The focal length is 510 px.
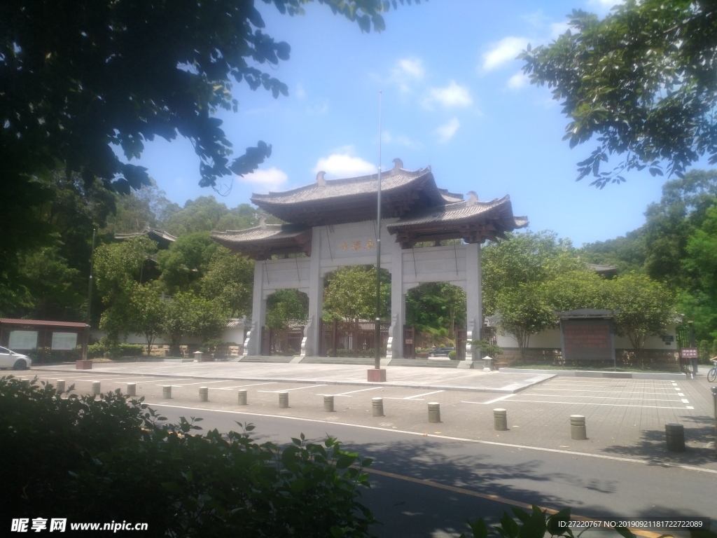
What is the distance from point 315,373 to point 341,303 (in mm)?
16111

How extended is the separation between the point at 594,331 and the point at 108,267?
30.3 meters

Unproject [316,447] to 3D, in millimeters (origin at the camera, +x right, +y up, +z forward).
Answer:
(-207, -888, 2529)

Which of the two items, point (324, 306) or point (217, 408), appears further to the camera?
point (324, 306)

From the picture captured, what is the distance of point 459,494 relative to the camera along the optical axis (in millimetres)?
5379

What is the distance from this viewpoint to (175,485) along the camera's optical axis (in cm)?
226

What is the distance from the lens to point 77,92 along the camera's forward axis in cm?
467

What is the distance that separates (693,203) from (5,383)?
50559mm

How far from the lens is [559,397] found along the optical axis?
14.6 metres

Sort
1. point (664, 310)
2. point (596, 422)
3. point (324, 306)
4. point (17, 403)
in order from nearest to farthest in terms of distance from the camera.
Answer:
point (17, 403) → point (596, 422) → point (664, 310) → point (324, 306)

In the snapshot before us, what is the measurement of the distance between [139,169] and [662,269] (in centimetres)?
4681

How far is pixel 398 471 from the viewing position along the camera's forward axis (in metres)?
6.43

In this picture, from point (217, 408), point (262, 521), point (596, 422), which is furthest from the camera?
point (217, 408)

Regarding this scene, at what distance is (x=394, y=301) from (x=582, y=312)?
1011 cm

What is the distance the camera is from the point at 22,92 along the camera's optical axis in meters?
4.13

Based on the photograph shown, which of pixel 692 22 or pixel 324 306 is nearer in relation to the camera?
pixel 692 22

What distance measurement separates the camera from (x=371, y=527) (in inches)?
175

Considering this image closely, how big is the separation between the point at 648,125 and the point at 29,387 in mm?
8980

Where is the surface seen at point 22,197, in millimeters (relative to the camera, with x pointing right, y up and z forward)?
(-2310, 493, 3500)

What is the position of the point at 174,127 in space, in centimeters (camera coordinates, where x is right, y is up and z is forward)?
(-180, 139, 498)

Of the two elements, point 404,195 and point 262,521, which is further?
point 404,195

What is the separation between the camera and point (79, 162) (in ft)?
15.0

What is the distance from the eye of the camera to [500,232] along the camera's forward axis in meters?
28.4
